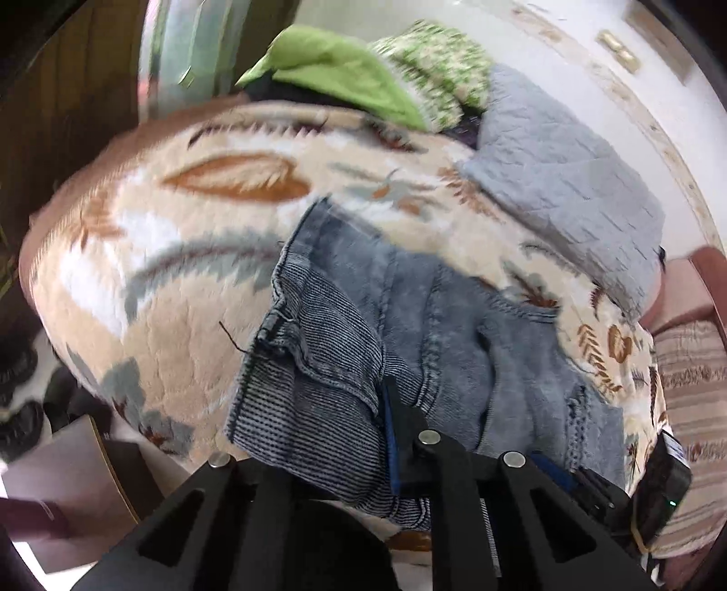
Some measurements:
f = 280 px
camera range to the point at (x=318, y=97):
38.3 cm
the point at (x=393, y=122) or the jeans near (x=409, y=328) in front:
The jeans near (x=409, y=328)
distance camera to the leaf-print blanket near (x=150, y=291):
16.2 cm
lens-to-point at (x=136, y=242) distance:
17.2 cm
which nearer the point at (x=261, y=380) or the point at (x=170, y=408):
The point at (x=261, y=380)
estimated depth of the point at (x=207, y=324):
16.8 cm
